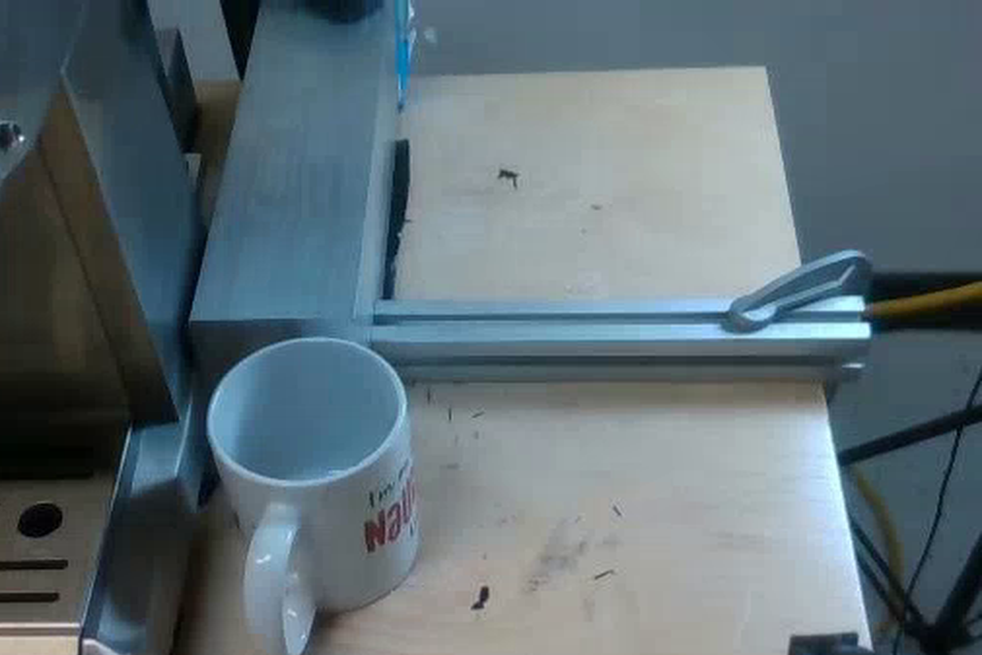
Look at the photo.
At its longest, the white mug measures roughly 0.120 metres.
A grasp on the white mug requires a jaw opening of about 0.075 metres.
